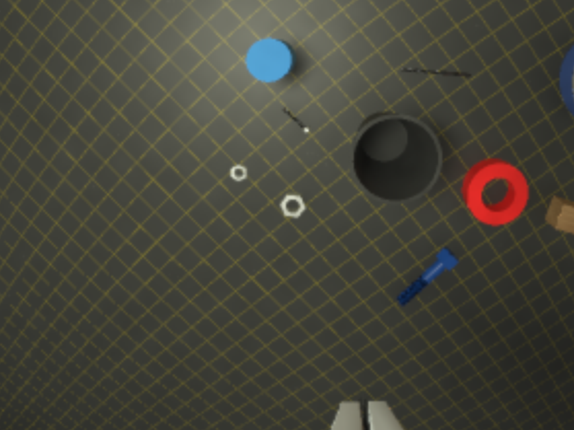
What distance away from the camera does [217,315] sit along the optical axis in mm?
488

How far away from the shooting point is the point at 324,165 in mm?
427

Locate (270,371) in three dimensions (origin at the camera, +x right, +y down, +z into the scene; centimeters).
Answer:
(-1.9, 16.7, 50.7)

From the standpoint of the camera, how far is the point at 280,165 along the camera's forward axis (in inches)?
16.93

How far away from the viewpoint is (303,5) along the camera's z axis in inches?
15.01

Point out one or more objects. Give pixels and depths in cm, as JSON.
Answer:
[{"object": "bolt", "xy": [428, 274], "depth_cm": 43.8}, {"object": "cylinder", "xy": [270, 60], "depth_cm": 34.8}, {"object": "cube", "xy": [564, 215], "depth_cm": 39.4}, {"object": "nut", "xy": [291, 210], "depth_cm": 43.8}, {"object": "cup", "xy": [396, 157], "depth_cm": 41.5}]

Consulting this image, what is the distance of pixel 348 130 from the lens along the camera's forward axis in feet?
1.360

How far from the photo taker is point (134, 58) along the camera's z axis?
0.406 metres

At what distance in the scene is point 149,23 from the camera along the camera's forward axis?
0.394 meters

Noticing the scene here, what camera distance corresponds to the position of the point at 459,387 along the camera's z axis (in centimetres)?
49.7
